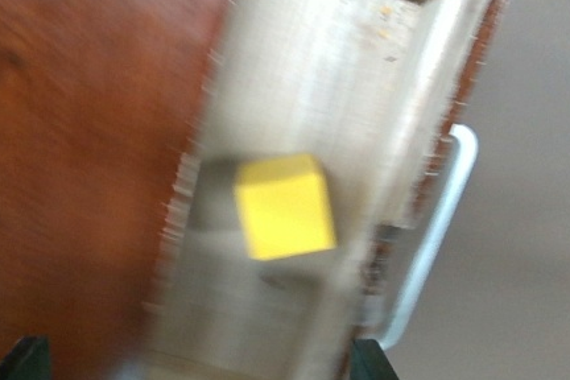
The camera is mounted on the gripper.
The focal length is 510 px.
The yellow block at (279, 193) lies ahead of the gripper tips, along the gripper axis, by 14 cm.
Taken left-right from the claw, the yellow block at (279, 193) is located 4 cm to the right.
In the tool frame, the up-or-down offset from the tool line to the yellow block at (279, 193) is 3 cm up.
